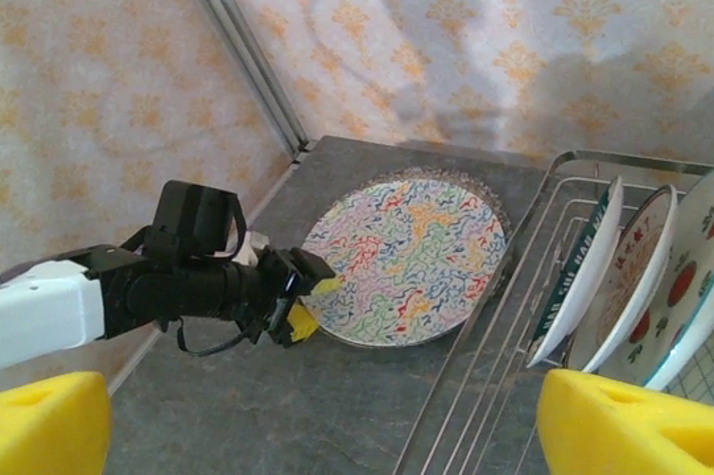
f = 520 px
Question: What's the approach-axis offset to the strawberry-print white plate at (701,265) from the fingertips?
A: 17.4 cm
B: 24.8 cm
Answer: B

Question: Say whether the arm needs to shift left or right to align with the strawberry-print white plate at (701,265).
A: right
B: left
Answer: A

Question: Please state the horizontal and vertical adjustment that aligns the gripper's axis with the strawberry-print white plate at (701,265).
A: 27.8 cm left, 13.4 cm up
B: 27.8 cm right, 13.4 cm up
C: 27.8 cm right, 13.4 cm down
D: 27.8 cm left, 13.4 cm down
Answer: C

